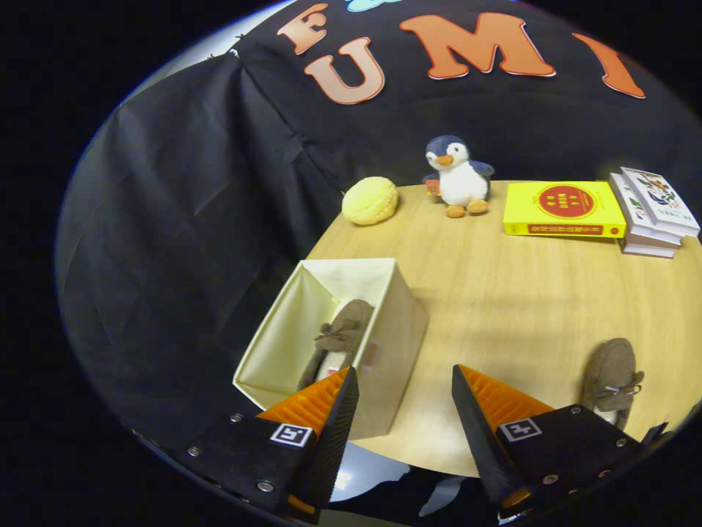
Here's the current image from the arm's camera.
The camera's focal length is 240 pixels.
The round cushion seen at 370,200 — depth? Answer in a sentence.
Answer: In this image, the depth of the round cushion seen at 370,200 is roughly 63 centimeters.
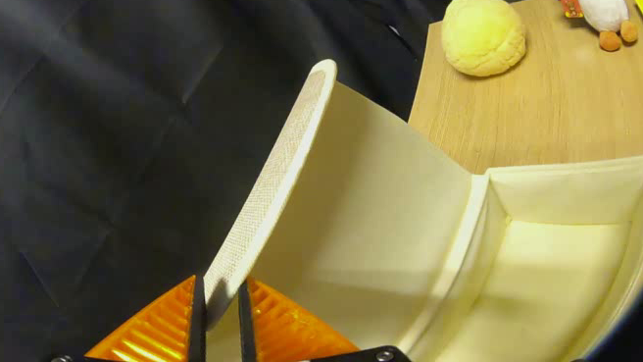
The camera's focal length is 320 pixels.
The black cloth wall seen at 51,106 — depth? Answer in a sentence.
Answer: In this image, the depth of the black cloth wall seen at 51,106 is roughly 53 centimeters.
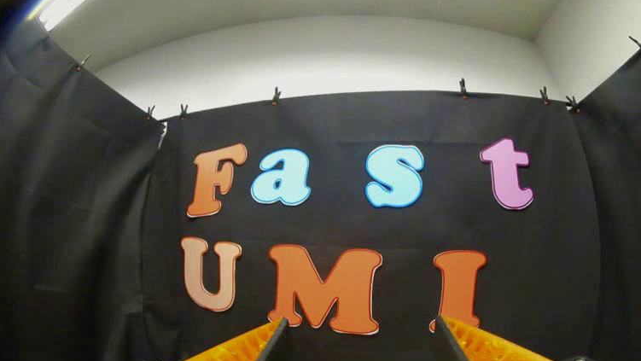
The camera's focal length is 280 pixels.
Pixel 141,288 — depth? Answer in a sentence.
Answer: In this image, the depth of pixel 141,288 is roughly 101 centimeters.
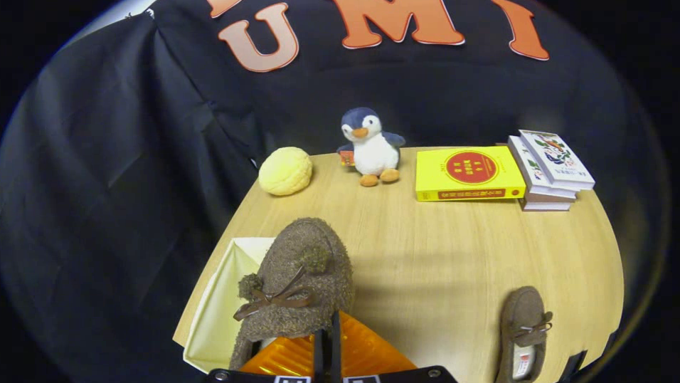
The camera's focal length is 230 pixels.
The open storage box seen at 220,302 — depth? Answer in a sentence.
Answer: In this image, the depth of the open storage box seen at 220,302 is roughly 31 centimeters.
